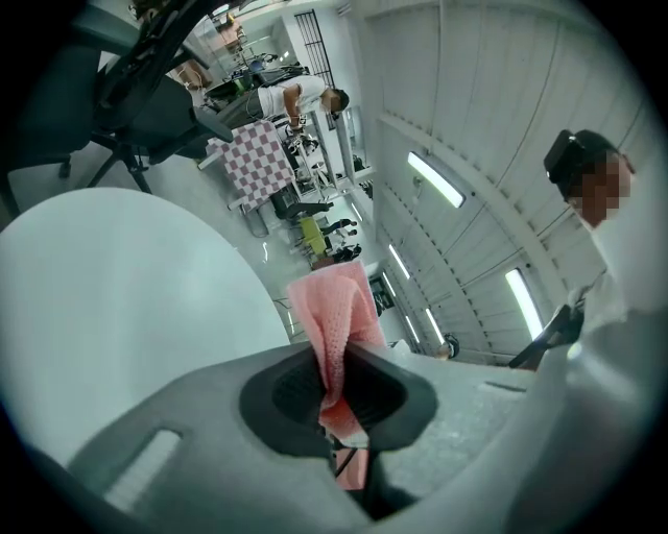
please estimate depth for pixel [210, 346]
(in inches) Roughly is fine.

6 inches

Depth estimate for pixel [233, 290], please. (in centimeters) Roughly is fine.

26 centimeters

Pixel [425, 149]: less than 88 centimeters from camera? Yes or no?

No

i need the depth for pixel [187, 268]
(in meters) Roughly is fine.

0.17 meters

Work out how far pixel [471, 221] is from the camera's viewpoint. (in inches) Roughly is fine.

74 inches

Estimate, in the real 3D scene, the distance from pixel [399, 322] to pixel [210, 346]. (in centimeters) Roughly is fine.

468 centimeters

